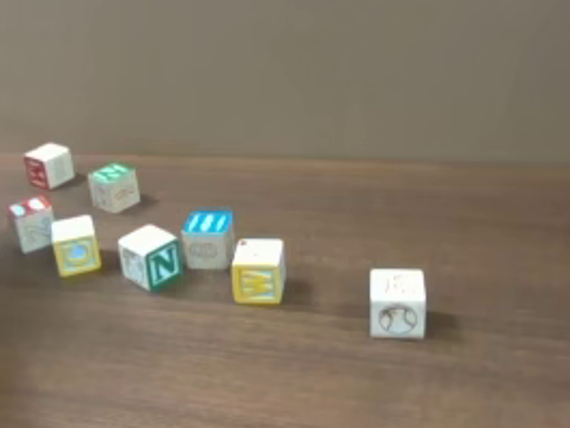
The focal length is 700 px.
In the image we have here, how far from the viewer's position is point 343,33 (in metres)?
0.59

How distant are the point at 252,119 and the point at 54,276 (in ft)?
0.81

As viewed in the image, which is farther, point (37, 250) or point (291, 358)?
point (37, 250)

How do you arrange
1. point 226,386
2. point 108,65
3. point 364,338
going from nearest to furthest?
point 226,386, point 364,338, point 108,65

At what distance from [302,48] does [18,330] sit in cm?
33.2

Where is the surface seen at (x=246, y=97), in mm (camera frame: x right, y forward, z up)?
(-37, 637, 107)

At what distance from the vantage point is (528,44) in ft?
1.87

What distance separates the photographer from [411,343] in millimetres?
408

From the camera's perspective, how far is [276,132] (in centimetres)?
64.8

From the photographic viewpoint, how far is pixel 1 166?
2.208 feet

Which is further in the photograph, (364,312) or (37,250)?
(37,250)

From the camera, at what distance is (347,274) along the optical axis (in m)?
0.47

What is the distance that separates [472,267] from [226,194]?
0.22 metres

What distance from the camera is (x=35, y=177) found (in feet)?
2.05

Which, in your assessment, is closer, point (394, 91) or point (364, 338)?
point (364, 338)

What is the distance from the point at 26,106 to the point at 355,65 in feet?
1.09

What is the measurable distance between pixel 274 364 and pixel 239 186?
0.24 m

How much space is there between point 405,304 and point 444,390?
2.01 inches

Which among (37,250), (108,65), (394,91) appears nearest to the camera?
(37,250)

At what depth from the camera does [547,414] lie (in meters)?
0.35

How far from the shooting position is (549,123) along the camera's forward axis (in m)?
0.60

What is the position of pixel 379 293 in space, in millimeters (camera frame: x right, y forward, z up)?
(52, 401, -44)

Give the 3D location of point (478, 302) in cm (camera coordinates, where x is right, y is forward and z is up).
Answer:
(11.8, 44.0, -5.3)
